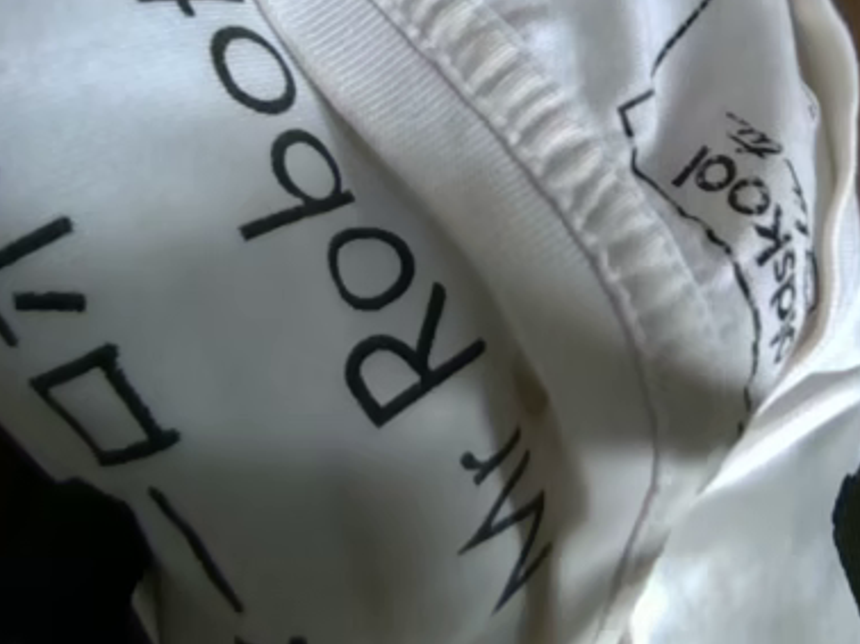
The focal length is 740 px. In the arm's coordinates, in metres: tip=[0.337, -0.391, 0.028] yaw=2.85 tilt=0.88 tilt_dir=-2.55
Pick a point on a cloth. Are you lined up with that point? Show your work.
Cloth: pixel (219, 249)
Where the gripper would land if lowered straight down: (365, 473)
Offset right in the image ≈ -0.035 m
Offset up in the image ≈ 0.029 m
Image right, in the arm's axes = (cos(yaw), sin(yaw)) = (cos(2.85), sin(2.85)) = (-0.958, 0.287)
Image up, in the arm's axes = (-sin(yaw), cos(yaw)) = (-0.287, -0.958)
Move = offset right · image right + offset up · image up = -0.035 · (-0.958, 0.287) + 0.029 · (-0.287, -0.958) = (0.025, -0.038) m
Target = tip + move = (0.337, -0.391) + (0.025, -0.038) = (0.362, -0.429) m
Distance to move = √(0.025² + (-0.038)²) = 0.045 m
Lined up (within 0.02 m)? 0.045 ≥ 0.02, so no
